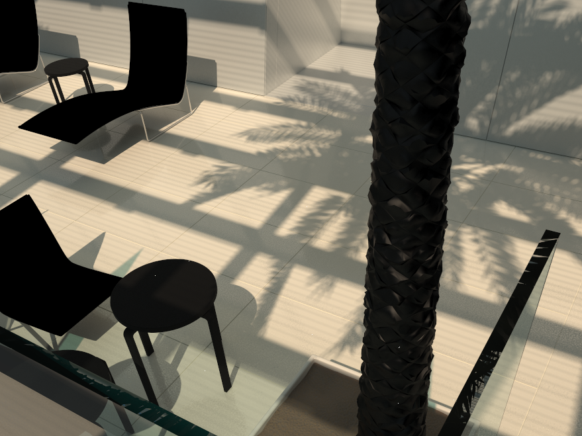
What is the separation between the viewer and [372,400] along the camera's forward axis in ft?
7.62

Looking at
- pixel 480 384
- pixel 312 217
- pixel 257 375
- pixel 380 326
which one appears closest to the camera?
pixel 480 384

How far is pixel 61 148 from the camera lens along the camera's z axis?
7258mm

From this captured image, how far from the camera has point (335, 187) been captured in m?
6.10

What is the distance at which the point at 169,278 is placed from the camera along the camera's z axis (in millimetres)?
3802

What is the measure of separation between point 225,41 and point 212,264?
13.2 feet

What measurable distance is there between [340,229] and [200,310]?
88.6 inches

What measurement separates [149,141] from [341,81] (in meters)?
2.79

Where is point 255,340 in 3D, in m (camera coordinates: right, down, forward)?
(-0.27, 0.92, 4.33)

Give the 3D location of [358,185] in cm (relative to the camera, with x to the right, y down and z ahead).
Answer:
(69, -32, 610)

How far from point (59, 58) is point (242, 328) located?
23.4 ft

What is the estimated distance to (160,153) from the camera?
6987 millimetres

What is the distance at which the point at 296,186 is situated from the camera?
617 centimetres

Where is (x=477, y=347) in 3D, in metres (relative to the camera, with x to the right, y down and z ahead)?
(1.37, 0.93, 4.12)

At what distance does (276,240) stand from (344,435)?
2.74 meters

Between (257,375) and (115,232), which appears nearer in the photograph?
(257,375)

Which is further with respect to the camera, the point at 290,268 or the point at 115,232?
the point at 115,232

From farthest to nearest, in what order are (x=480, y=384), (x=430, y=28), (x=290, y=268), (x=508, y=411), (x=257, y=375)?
1. (x=290, y=268)
2. (x=257, y=375)
3. (x=508, y=411)
4. (x=430, y=28)
5. (x=480, y=384)

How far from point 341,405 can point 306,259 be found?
2229mm

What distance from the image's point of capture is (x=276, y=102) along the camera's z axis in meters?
7.94

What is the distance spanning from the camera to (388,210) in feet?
6.06

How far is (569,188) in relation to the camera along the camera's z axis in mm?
5779
